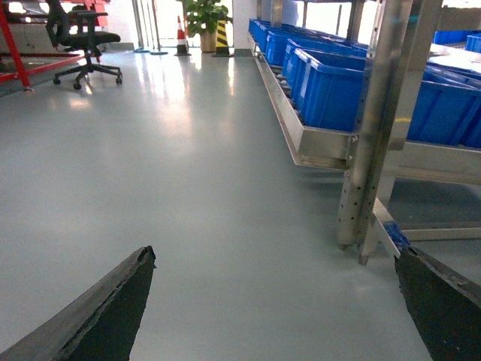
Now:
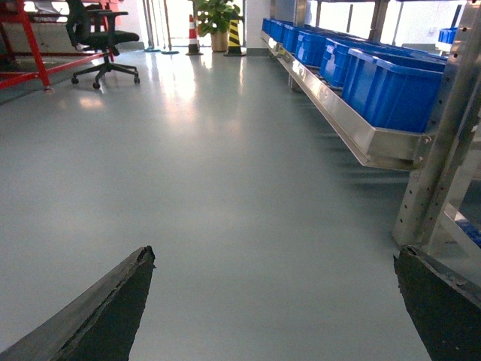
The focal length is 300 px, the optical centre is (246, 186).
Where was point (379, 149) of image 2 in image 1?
[311, 148]
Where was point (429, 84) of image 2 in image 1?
[356, 83]
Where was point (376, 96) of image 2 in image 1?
[310, 96]
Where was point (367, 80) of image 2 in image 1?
[306, 80]
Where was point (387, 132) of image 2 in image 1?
[317, 131]
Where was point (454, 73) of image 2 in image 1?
[370, 72]
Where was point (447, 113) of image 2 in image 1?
[368, 112]
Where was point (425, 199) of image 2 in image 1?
[358, 198]
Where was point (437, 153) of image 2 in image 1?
[364, 152]
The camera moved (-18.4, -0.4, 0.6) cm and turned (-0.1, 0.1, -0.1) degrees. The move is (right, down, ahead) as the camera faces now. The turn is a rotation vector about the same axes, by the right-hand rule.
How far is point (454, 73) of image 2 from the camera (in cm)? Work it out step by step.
Match in image 1: (370, 72)
Lens distortion: small
Without the rotation = (370, 72) rotated by (0.1, -0.1, 0.1) degrees = (370, 72)
Parallax in x = 370 - 454 = -84 px
Pixels from centre = 370 - 246 = 124 px
Depth = (focal length * move right - pixels from centre * move ahead) / parallax = (300 * (-18.4) - 124 * 0.6) / (-84) = (-5520 - 74.4) / (-84) = -5594.4 / (-84) = 66.6 cm
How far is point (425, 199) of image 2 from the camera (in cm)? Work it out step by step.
Match in image 1: (358, 198)
Lens distortion: small
Without the rotation = (358, 198) rotated by (0.1, -0.1, 0.1) degrees = (357, 198)
Parallax in x = 357 - 425 = -68 px
Pixels from centre = 357 - 246 = 111 px
Depth = (focal length * move right - pixels from centre * move ahead) / parallax = (300 * (-18.4) - 111 * 0.6) / (-68) = (-5520 - 66.6) / (-68) = -5586.6 / (-68) = 82.2 cm
